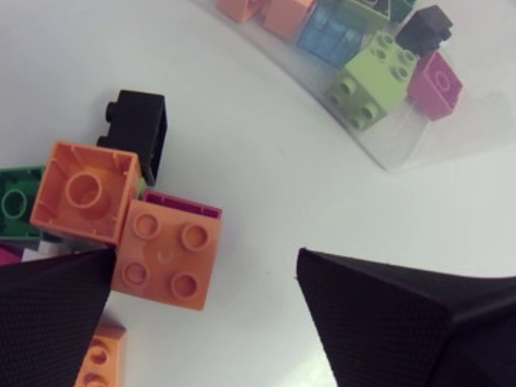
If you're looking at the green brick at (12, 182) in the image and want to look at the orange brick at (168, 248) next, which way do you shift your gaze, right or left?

right

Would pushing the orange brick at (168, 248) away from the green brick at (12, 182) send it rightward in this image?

yes

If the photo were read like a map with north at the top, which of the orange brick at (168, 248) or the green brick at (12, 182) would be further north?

the green brick

